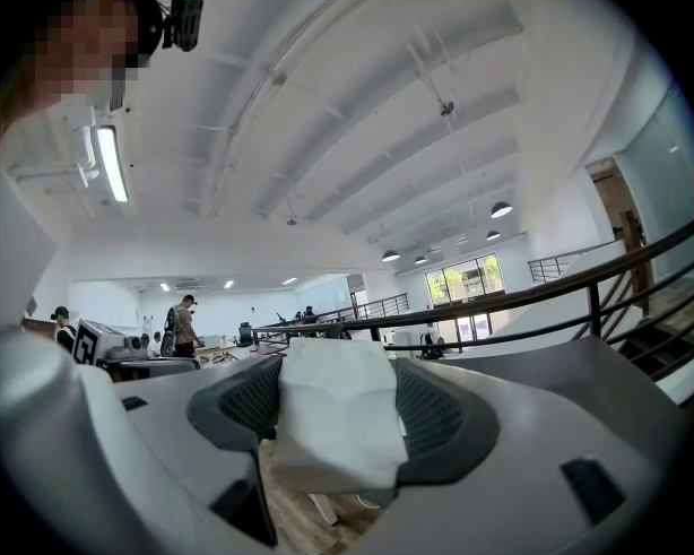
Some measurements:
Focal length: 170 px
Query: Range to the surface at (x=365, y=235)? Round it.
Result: It's roughly 6.37 meters from the lens.
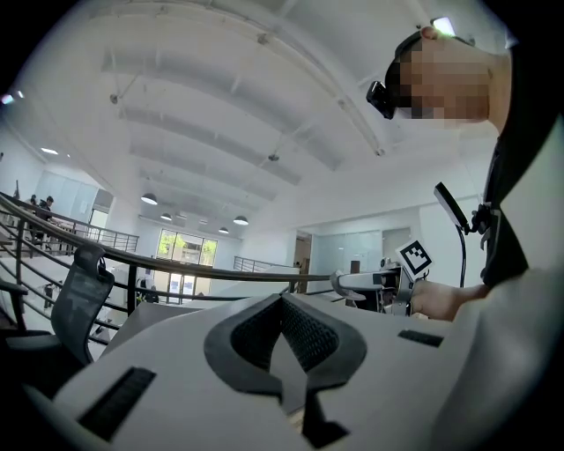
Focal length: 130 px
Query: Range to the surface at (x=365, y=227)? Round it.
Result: It's roughly 4.08 meters from the lens.
